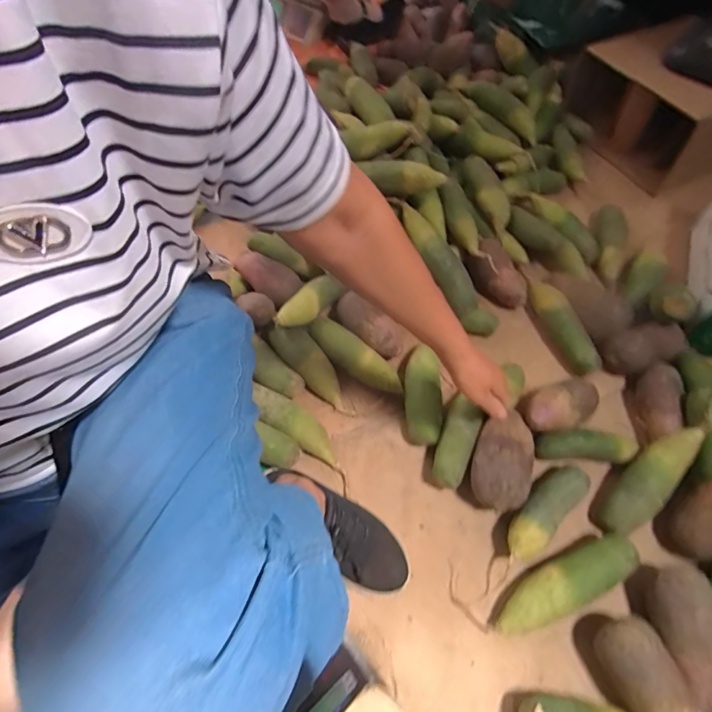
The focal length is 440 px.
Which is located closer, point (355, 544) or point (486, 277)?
point (355, 544)

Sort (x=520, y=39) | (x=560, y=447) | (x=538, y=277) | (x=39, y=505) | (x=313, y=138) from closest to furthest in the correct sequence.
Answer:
1. (x=313, y=138)
2. (x=39, y=505)
3. (x=560, y=447)
4. (x=538, y=277)
5. (x=520, y=39)

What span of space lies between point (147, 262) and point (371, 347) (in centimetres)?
52.3

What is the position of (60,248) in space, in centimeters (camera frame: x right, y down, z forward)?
(-14.1, -5.1, 20.8)

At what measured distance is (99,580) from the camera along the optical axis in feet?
0.636

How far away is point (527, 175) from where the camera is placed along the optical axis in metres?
0.953

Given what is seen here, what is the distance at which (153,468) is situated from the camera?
242 mm

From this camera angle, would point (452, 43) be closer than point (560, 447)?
No

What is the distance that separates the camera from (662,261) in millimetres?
829

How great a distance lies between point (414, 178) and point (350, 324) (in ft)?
0.900

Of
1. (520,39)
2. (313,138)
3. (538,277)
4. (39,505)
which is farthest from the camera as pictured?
(520,39)

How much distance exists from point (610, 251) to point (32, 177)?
986 millimetres

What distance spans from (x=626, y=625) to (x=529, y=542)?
13.4 cm

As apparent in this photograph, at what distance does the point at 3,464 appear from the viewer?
0.303 m

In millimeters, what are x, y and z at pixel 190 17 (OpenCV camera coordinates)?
(-65, -133, 172)

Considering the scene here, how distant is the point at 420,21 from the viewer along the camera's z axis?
4.245 ft

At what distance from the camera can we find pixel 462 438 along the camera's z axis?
25.54 inches

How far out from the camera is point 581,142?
1082 mm

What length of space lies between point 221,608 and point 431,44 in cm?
146.6

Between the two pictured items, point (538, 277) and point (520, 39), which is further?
point (520, 39)

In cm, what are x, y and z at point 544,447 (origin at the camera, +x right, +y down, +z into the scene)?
(29.6, 14.4, 68.6)

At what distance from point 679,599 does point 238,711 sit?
591 mm

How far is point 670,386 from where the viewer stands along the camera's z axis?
69.8 cm
